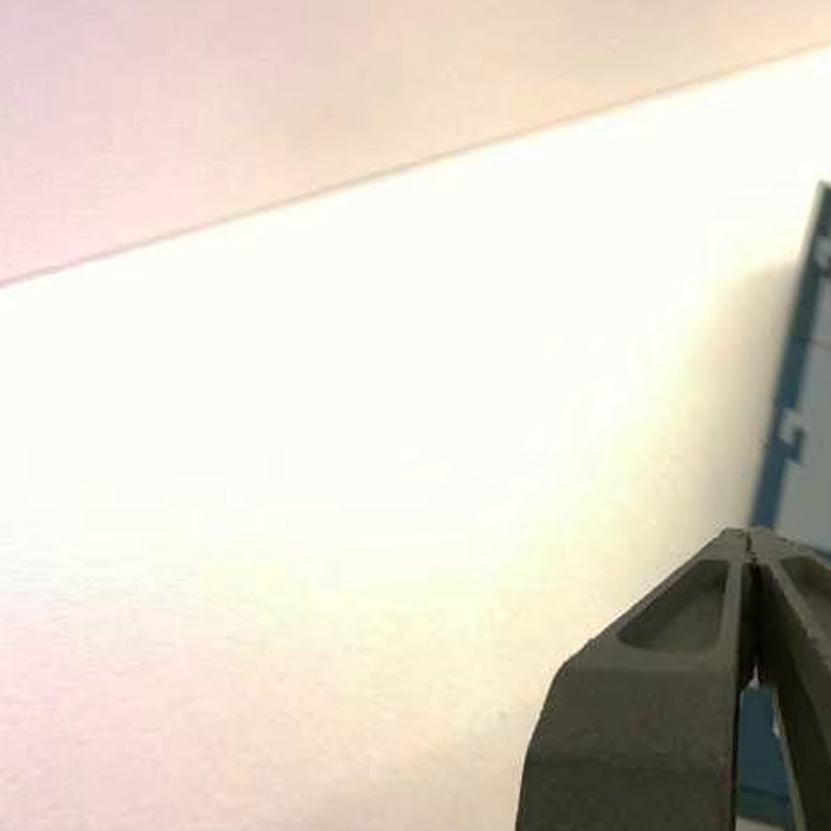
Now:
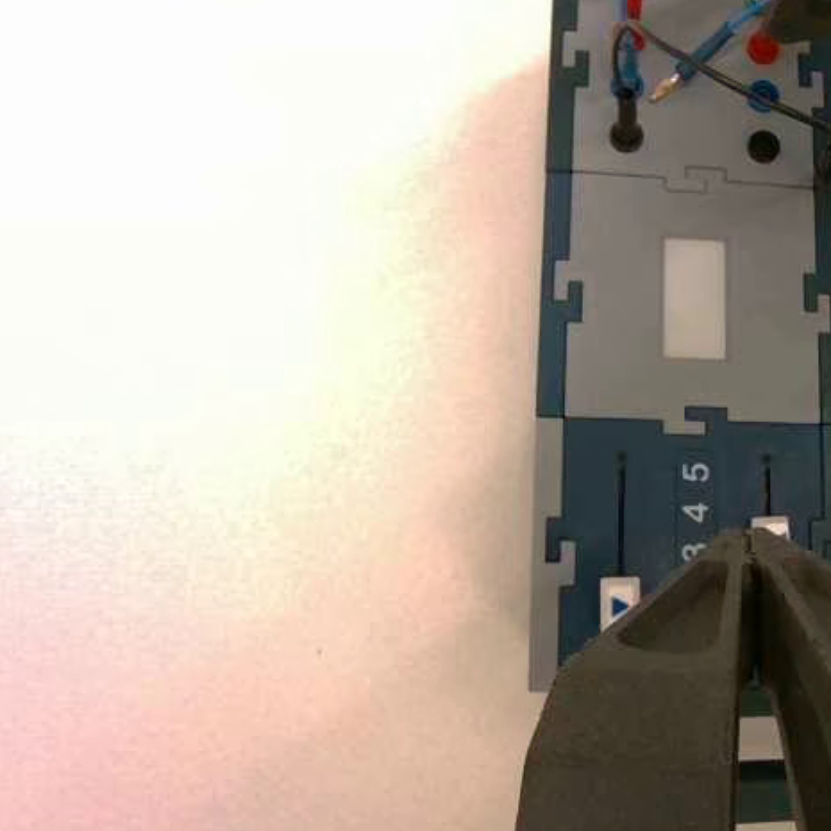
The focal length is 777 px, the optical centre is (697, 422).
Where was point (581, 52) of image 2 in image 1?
[830, 254]
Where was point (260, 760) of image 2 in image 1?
[425, 806]
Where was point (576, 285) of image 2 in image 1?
[799, 431]
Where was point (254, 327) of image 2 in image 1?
[516, 431]
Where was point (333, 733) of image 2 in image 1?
[493, 798]
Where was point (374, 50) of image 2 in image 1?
[655, 239]
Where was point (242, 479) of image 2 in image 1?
[476, 551]
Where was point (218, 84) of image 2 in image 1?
[535, 248]
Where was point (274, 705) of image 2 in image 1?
[451, 756]
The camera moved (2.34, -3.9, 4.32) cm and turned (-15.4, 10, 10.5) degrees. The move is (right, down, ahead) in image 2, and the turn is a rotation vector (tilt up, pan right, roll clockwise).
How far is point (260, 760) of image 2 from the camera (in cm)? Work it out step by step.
Match in image 1: (425, 806)
Lens distortion: small
Corrected for the turn = (425, 806) rotated by (15.4, -10, -10.5) degrees = (354, 641)
Disparity in y = 641 - 760 = -119 px
Pixels from centre = 641 - 422 = 219 px
Depth = (focal length · move down - pixels from centre · move ahead) / disparity = (777 · (-3.9) - 219 · 4.32) / (-119) = (-3030.3 - 946.08) / (-119) = -3976.38 / (-119) = 33.4 cm
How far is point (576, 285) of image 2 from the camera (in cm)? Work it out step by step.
Match in image 1: (799, 431)
Lens distortion: small
Corrected for the turn = (799, 431) rotated by (15.4, -10, -10.5) degrees = (644, 212)
Disparity in y = 212 - 285 = -73 px
Pixels from centre = 212 - 422 = -210 px
Depth = (focal length · move down - pixels from centre · move ahead) / disparity = (777 · (-3.9) - (-210) · 4.32) / (-73) = (-3030.3 - (-907.2)) / (-73) = -2123.1 / (-73) = 29.1 cm
